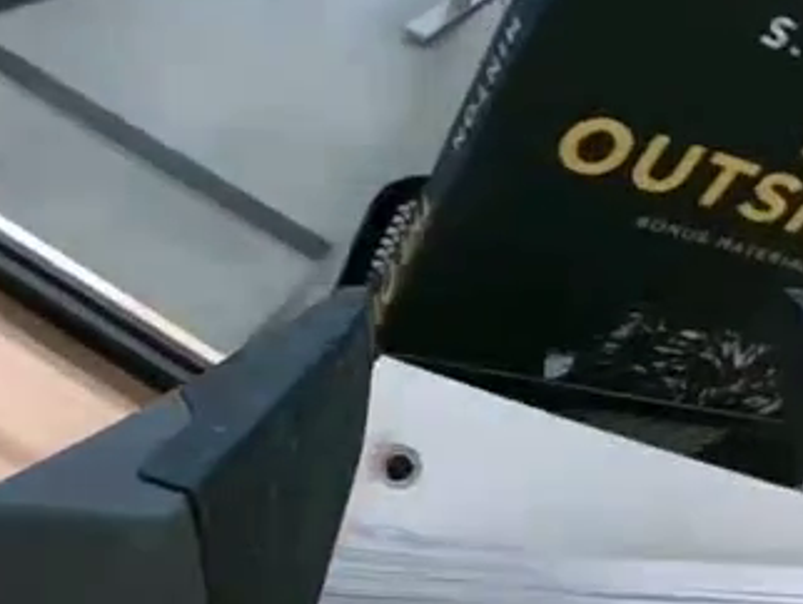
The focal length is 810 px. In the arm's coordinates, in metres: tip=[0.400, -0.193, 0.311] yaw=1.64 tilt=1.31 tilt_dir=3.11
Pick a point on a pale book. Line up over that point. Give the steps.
Pale book: at (587, 520)
Where the gripper would land: (472, 533)
Gap right in the image ≈ 0.020 m
Gap up in the image ≈ 0.005 m
Image right, in the arm's axes = (cos(yaw), sin(yaw)) = (cos(1.64), sin(1.64)) = (-0.069, 0.998)
Image up, in the arm's axes = (-sin(yaw), cos(yaw)) = (-0.998, -0.069)
Move = gap right × image right + gap up × image up = 0.020 × (-0.069, 0.998) + 0.005 × (-0.998, -0.069) = (-0.006, 0.020) m
New position = tip + move = (0.400, -0.193) + (-0.006, 0.020) = (0.394, -0.173) m
Length of the move = √((-0.006)² + 0.020²) = 0.021 m
Lined up before moving (within 0.02 m)? 0.021 ≥ 0.02, so no
